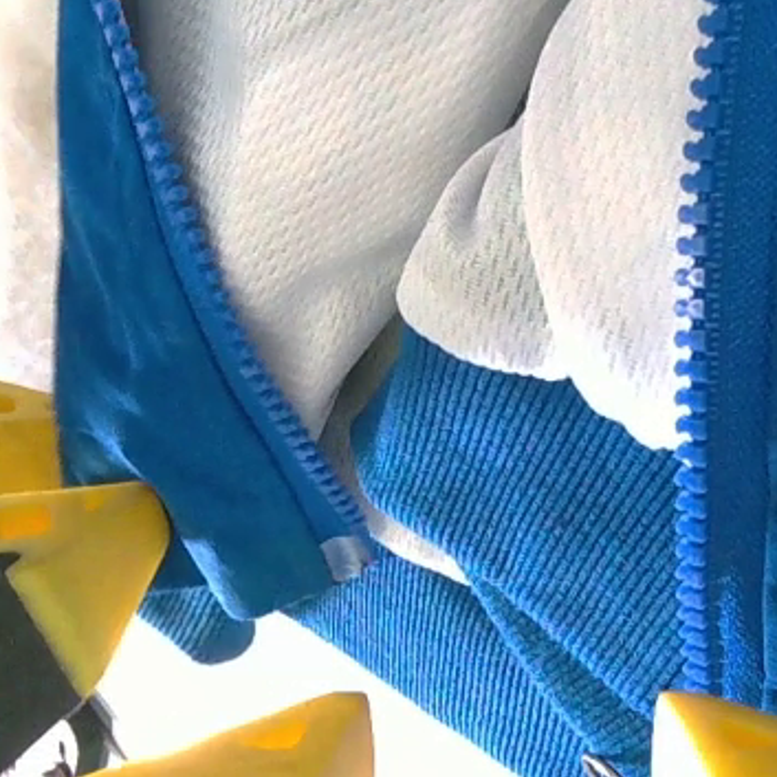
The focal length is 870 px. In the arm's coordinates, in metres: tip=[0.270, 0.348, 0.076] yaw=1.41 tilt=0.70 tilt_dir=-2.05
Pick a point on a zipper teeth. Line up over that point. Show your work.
Zipper teeth: at (183, 232)
Going straight down, the gripper lands at: (662, 620)
Offset right in the image ≈ -0.085 m
Offset up in the image ≈ 0.050 m
Image right, in the arm's axes = (cos(yaw), sin(yaw)) = (cos(1.41), sin(1.41)) = (0.160, 0.987)
Image up, in the arm's axes = (-sin(yaw), cos(yaw)) = (-0.987, 0.160)
Move = offset right * image right + offset up * image up = -0.085 * (0.160, 0.987) + 0.050 * (-0.987, 0.160) = (-0.063, -0.076) m
New position = tip + move = (0.270, 0.348) + (-0.063, -0.076) = (0.207, 0.272) m
Length of the move = sqrt((-0.063)^2 + (-0.076)^2) = 0.099 m
Lined up to begin with (within 0.02 m)? 0.099 >= 0.02, so no
